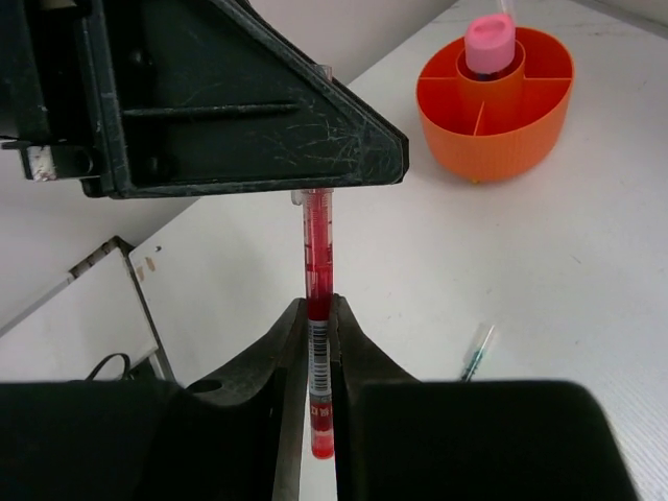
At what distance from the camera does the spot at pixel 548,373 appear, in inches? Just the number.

14.3

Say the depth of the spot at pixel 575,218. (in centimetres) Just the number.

41.5

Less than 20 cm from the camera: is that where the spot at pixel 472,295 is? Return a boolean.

False

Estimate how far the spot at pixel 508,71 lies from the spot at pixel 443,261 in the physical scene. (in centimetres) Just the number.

19.3

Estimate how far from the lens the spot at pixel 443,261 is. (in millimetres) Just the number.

441

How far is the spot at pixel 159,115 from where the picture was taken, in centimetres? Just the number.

12.2

